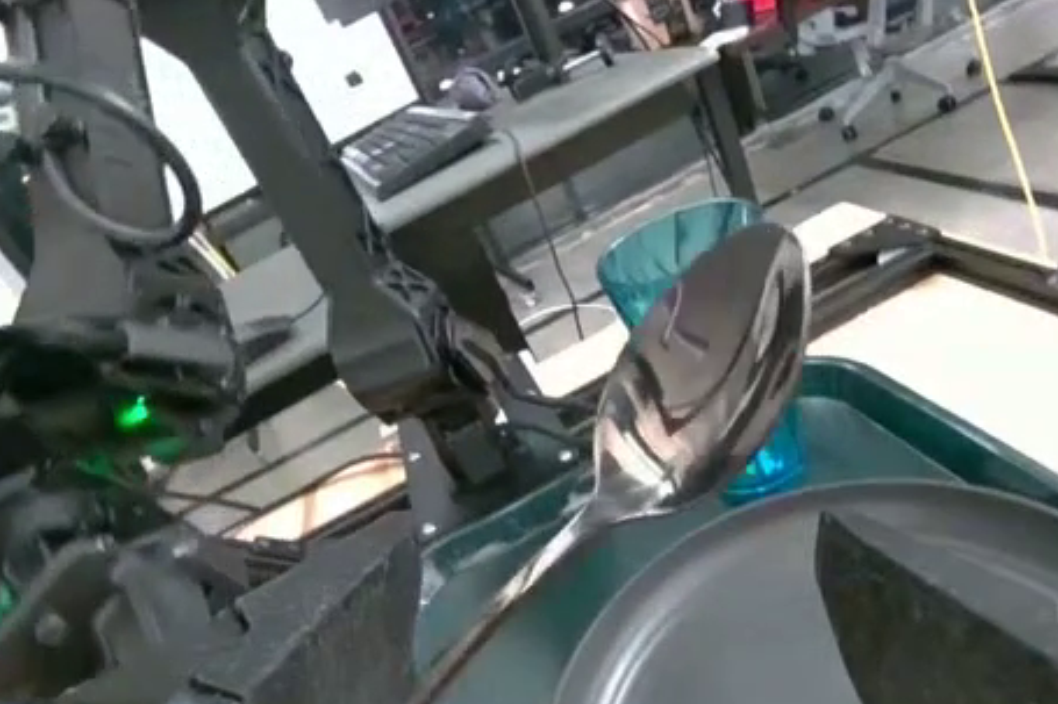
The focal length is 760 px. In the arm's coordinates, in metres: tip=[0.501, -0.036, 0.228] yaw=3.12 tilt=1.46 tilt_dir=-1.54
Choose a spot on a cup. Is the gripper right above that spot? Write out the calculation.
Cup: at (663, 233)
Spot straight below the gripper: below the image
Error right in the image ≈ 0.027 m
Error up in the image ≈ 0.329 m
Image right, in the arm's axes = (cos(yaw), sin(yaw)) = (cos(3.12), sin(3.12)) = (-1.000, 0.022)
Image up, in the arm's axes = (-sin(yaw), cos(yaw)) = (-0.022, -1.000)
Move = error right × image right + error up × image up = 0.027 × (-1.000, 0.022) + 0.329 × (-0.022, -1.000) = (-0.034, -0.328) m
Target = tip + move = (0.501, -0.036) + (-0.034, -0.328) = (0.467, -0.364) m
Length of the move = √((-0.034)² + (-0.328)²) = 0.330 m
Lined up (within 0.02 m)? 0.330 ≥ 0.02, so no
